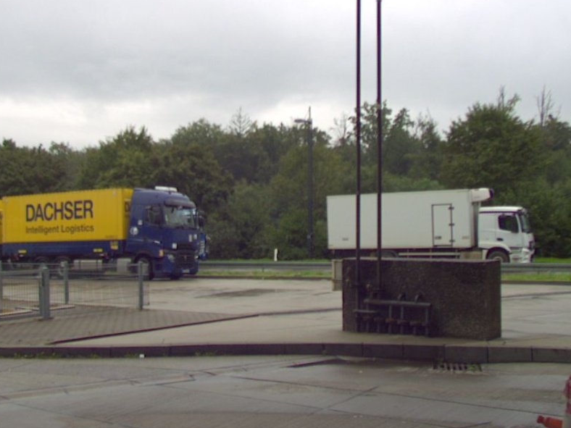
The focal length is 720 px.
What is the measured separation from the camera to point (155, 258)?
98.9 ft

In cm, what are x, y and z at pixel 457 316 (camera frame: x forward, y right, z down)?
(1007, 229, 136)

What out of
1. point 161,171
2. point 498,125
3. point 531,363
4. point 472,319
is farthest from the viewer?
point 161,171

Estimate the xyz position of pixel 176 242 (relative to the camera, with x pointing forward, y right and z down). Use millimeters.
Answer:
(30335, -4659, 1202)

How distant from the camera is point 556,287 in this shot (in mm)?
24606

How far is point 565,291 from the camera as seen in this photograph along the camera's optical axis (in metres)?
22.5

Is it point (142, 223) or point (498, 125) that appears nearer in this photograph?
point (142, 223)

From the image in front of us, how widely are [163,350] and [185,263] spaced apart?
2169 cm

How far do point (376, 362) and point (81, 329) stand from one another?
186 inches

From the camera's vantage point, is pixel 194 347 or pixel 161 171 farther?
pixel 161 171

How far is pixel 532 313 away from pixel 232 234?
36059mm

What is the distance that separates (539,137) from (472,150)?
3851 millimetres

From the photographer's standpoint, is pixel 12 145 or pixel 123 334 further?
pixel 12 145

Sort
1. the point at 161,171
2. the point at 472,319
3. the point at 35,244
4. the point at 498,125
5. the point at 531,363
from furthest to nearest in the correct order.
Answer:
the point at 161,171 → the point at 498,125 → the point at 35,244 → the point at 472,319 → the point at 531,363

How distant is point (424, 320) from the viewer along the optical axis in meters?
10.3

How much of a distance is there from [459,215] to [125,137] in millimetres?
30386

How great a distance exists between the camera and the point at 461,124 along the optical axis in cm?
4694

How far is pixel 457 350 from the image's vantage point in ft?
30.7

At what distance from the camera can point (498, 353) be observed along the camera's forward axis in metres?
9.29

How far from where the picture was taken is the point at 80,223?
3205 centimetres

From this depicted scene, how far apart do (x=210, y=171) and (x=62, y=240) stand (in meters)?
22.3

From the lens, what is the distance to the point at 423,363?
368 inches

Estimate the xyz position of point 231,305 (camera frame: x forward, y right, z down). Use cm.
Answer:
(1781, -135, 219)
